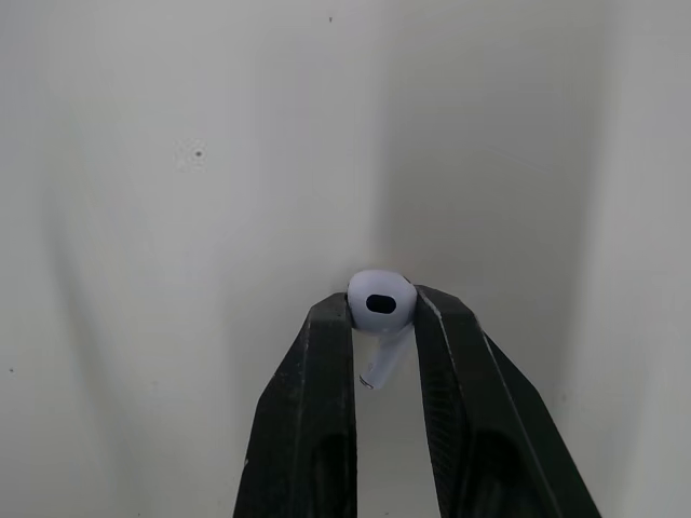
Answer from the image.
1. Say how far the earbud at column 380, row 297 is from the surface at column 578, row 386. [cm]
6.2 centimeters
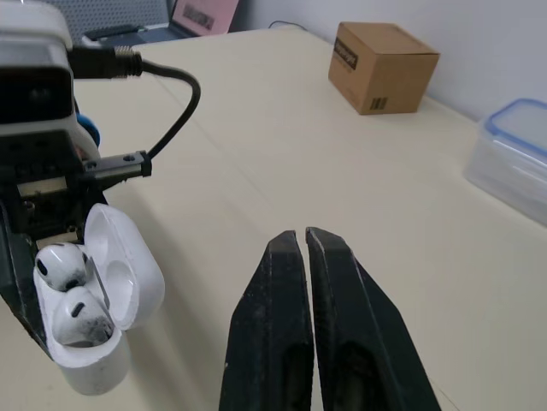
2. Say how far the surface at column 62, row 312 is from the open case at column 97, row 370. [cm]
1.9 centimeters
